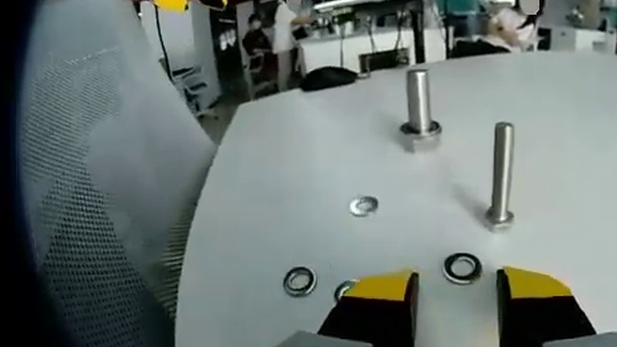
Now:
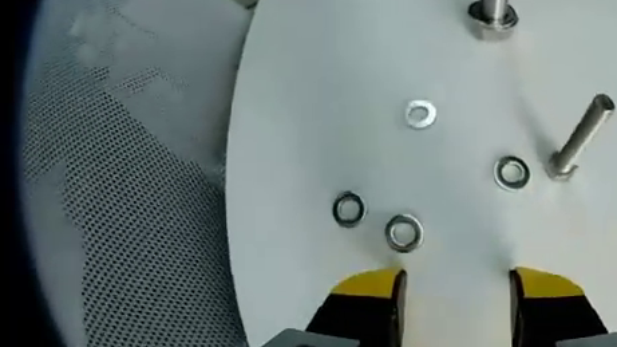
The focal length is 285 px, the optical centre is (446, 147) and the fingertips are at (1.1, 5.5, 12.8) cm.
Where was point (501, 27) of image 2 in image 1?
[428, 135]
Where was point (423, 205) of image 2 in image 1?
[372, 270]
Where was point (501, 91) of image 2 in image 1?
[434, 181]
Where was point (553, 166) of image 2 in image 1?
[489, 219]
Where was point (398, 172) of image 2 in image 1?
[346, 248]
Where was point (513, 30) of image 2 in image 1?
[439, 136]
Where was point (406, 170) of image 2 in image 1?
[353, 246]
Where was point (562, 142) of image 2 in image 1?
[490, 194]
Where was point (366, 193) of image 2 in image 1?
[315, 266]
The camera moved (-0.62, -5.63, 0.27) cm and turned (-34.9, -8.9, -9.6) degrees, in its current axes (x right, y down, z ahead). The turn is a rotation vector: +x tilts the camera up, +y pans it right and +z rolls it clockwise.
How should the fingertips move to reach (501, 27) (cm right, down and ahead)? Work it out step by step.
In image 1: (428, 135)
Lens distortion: too large to triangulate
Depth ~ 17.7 cm
Right of the camera ~ 3.6 cm
Down from the camera ~ -8.1 cm
Offset = (right, down, depth) - fingertips = (3.6, -8.1, 17.7) - (1.1, 5.5, 12.8) = (2.5, -13.6, 4.9) cm
If I closed now, would that point be between the fingertips? no
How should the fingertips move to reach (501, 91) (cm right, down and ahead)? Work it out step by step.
In image 1: (434, 181)
Lens distortion: small
With the camera's turn undone = (434, 181) rotated by (34.9, 8.9, 9.6) degrees = (491, -4)
Disparity in y = -4 - 91 = -95 px
Pixels from centre = -4 - 147 = -151 px
Depth = (focal length * move down - pixels from centre * move ahead) / disparity = (285 * (-5.63) - (-151) * 0.27) / (-95) = (-1604.55 - (-40.77)) / (-95) = -1563.78 / (-95) = 16.5 cm
Right of the camera = (x - centre x) * depth / focal length = (501 - 446) * 16.5 / 285 = 3.2 cm
Down from the camera = (y - centre y) * depth / focal length = (91 - 147) * 16.5 / 285 = -3.2 cm
Offset = (right, down, depth) - fingertips = (3.2, -3.2, 16.5) - (1.1, 5.5, 12.8) = (2.1, -8.7, 3.7) cm
If I closed now, would that point be between the fingertips? no
